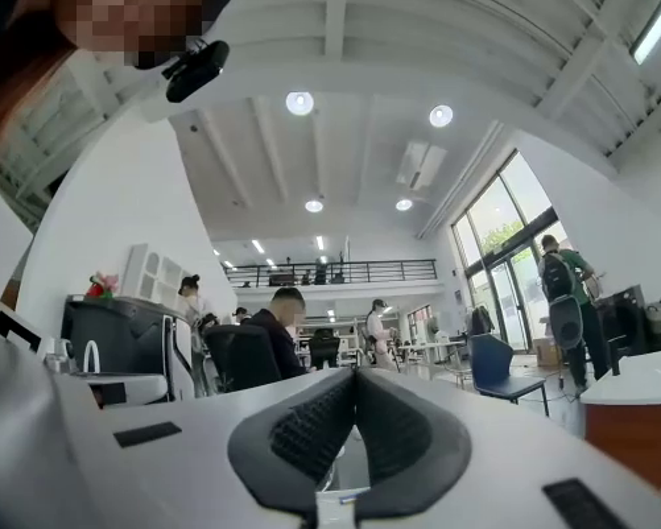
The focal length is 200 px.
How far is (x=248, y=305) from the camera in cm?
661.2

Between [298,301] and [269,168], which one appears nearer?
[298,301]

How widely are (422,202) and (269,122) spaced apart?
18.609 feet

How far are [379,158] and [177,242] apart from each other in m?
5.390

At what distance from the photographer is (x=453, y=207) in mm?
5782

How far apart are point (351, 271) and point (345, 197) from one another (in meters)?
2.708

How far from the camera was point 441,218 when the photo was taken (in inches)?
246.52

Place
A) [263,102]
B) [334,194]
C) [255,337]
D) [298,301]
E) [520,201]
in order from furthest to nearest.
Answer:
1. [334,194]
2. [263,102]
3. [520,201]
4. [298,301]
5. [255,337]

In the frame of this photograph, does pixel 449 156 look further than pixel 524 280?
Yes

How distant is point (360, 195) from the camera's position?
6.808 m

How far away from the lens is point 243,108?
164.40 inches

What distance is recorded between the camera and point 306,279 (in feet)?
23.279

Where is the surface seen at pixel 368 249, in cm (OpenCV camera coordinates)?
(144.8, -55.6, 744.3)

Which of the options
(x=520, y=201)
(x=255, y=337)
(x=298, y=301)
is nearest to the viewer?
(x=255, y=337)

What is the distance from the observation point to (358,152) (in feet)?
17.586

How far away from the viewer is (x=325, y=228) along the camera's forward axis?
738.4 cm

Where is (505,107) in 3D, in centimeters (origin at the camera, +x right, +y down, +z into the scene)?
(141.6, -134.8, 102.4)

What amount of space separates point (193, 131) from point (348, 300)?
7.047 metres

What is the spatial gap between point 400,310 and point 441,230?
11.330 ft

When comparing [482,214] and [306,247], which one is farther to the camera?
[306,247]

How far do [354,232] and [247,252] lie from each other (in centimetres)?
411.3

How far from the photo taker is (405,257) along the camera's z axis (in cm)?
719.2

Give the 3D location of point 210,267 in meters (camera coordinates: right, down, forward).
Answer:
(-2.282, 0.043, 3.550)
